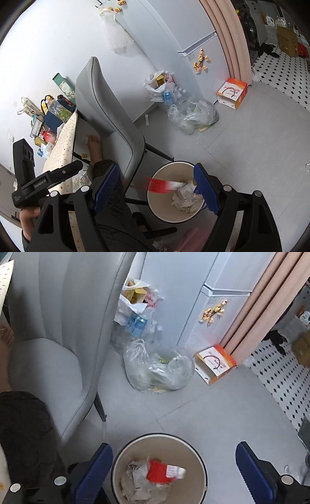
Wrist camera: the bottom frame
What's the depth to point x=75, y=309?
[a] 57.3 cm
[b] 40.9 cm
b
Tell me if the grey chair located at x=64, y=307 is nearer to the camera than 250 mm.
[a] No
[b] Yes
a
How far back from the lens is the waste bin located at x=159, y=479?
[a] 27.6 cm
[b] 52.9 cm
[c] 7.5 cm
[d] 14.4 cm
b
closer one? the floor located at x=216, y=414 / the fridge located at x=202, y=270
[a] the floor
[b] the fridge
b
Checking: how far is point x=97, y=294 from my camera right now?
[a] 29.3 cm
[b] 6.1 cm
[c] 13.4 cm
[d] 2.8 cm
a
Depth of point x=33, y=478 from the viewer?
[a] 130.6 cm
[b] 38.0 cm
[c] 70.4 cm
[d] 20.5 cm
d
